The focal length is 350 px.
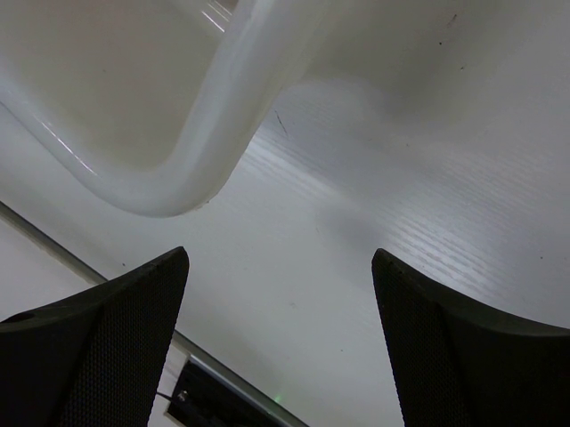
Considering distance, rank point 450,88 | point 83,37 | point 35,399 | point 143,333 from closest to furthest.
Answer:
point 35,399 < point 143,333 < point 83,37 < point 450,88

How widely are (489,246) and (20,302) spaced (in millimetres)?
557

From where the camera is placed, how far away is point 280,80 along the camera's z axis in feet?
0.303

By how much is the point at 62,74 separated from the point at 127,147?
0.146ft

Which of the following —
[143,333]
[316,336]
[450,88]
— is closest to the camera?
[143,333]

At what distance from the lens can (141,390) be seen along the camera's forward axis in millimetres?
103

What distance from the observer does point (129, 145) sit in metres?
0.128

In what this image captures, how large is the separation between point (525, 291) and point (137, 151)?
221mm

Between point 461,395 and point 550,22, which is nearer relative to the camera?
point 461,395

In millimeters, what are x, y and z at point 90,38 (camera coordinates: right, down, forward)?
(-92, -78, 157)

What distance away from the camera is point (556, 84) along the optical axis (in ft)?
0.538

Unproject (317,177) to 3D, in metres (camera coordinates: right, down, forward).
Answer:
(0.016, -0.022, 0.231)

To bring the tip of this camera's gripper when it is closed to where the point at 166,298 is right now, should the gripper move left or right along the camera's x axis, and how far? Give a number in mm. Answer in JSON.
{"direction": "left", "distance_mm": 39}

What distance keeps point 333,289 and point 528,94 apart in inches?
6.69

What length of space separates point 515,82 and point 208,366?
0.348 meters

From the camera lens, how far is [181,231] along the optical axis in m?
0.300

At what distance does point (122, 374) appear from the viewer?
0.092 meters

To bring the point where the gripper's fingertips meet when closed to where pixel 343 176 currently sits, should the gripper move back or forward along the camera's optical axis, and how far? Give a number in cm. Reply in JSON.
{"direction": "forward", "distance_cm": 7.4}

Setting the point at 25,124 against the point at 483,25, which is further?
the point at 483,25

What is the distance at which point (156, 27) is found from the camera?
19.1 cm

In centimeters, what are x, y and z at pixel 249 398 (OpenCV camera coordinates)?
(-4.3, 18.7, 34.6)

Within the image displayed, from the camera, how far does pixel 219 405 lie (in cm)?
35.5

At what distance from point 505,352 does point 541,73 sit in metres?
0.163

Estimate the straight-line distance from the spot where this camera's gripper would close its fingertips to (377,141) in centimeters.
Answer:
10.0

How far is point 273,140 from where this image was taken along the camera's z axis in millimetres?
233

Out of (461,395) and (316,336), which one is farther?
(316,336)

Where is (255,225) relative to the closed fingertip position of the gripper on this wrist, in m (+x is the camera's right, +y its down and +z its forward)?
(-0.023, -0.008, 0.117)
